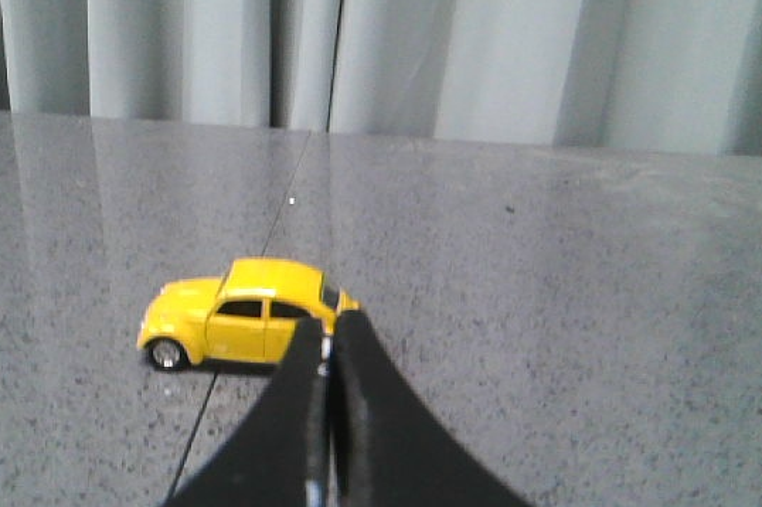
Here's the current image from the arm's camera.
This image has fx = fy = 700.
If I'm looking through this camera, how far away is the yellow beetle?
30.5 cm
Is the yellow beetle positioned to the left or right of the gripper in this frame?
left
